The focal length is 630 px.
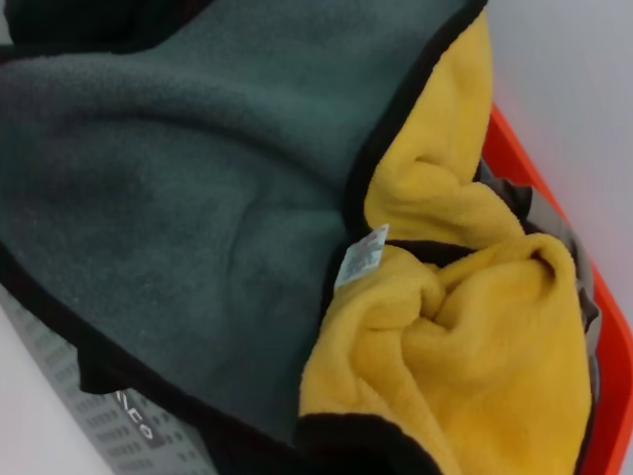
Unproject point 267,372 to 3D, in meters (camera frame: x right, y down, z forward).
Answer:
(-0.020, 0.055, 0.258)

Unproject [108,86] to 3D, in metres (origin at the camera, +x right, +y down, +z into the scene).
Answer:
(-0.070, -0.051, 0.219)

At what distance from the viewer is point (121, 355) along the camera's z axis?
232mm

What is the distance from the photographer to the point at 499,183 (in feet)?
1.344

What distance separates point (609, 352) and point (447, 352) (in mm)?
204

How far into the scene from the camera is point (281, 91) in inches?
10.15

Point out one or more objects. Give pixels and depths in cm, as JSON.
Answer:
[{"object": "small white label", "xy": [361, 257], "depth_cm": 27.4}, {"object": "yellow reverse", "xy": [461, 337], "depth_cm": 26.0}]

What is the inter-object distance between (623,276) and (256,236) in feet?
0.970

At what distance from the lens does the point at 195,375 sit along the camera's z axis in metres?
0.241

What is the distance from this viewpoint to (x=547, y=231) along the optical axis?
384mm

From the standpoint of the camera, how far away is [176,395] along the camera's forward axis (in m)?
0.237

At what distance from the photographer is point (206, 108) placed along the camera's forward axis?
0.236m

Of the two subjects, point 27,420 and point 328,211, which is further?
point 27,420

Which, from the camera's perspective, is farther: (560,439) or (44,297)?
(560,439)

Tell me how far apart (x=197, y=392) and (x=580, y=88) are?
1.078 ft

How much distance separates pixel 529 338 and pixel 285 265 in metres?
0.107

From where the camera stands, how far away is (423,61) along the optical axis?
27.5 centimetres

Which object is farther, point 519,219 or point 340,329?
point 519,219
